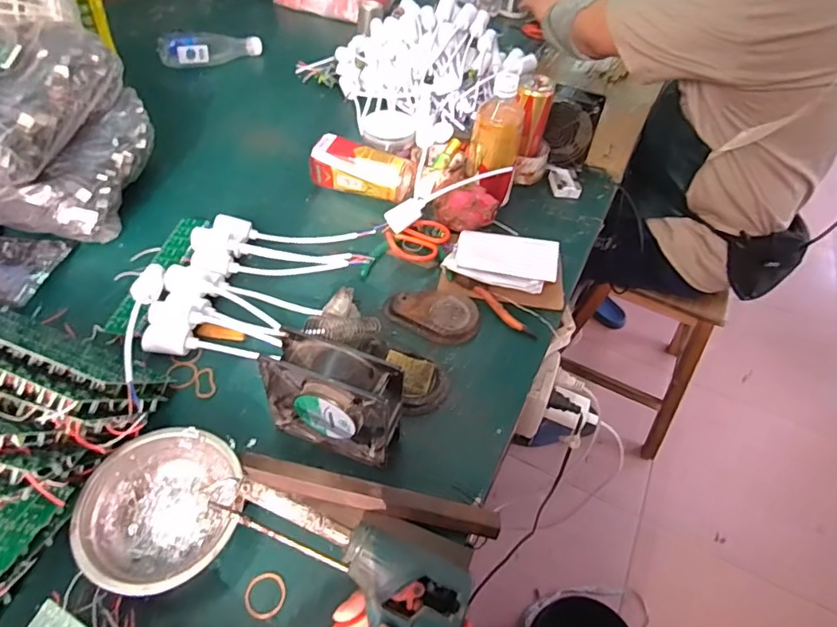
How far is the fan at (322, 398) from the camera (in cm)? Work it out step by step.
Edges: (258, 365), (400, 421)
Real span: about 14.0 cm
Span in the image = sqrt((400 - 258)^2 + (421 - 365)^2) = 153 px
Focal length: about 520 px
Distance = focal length * real span / span in the image = 520 * 14.0 / 153 = 47.6 cm
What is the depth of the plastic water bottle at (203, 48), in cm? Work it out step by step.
Edges: (157, 50), (262, 50)
Real span: about 21.2 cm
Span in the image = 262 - 157 = 105 px
Distance = focal length * real span / span in the image = 520 * 21.2 / 105 = 105.0 cm
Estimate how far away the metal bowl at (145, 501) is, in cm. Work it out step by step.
Edges: (74, 505), (243, 505)
Real span: about 14.2 cm
Span in the image = 243 - 74 = 169 px
Distance = focal length * real span / span in the image = 520 * 14.2 / 169 = 43.7 cm
